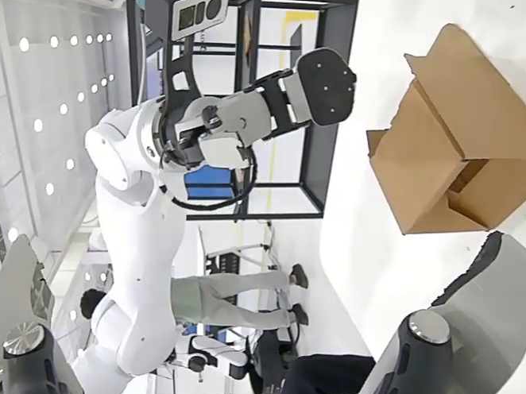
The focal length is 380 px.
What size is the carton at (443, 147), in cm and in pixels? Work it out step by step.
Actual size ~ 12.2 cm
Edges: (384, 197), (514, 89)
Apparent size = sqrt((514 - 384)**2 + (197 - 89)**2) = 169 px
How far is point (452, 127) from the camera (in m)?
0.232
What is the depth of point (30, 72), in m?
5.137
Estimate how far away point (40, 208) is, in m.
5.496
